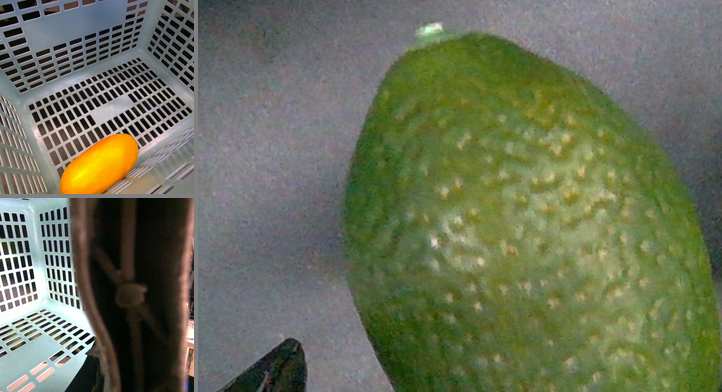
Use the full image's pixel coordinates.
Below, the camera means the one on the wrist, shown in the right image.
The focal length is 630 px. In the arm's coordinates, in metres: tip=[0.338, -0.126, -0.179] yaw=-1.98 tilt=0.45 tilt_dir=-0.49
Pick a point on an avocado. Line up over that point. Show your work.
Avocado: at (535, 269)
Going straight down, the gripper lands at: (559, 367)
Gap right in the image ≈ -0.006 m
Gap up in the image ≈ 0.018 m
Image right, in the arm's axes = (cos(yaw), sin(yaw)) = (cos(-1.98), sin(-1.98)) = (-0.398, -0.917)
Image up, in the arm's axes = (-sin(yaw), cos(yaw)) = (0.917, -0.398)
Move = gap right * image right + gap up * image up = -0.006 * (-0.398, -0.917) + 0.018 * (0.917, -0.398) = (0.019, -0.002) m
New position = tip + move = (0.338, -0.126) + (0.019, -0.002) = (0.357, -0.128) m
Distance to move = sqrt(0.019^2 + (-0.002)^2) = 0.019 m
Already lined up (within 0.02 m)? 0.019 < 0.02, so yes
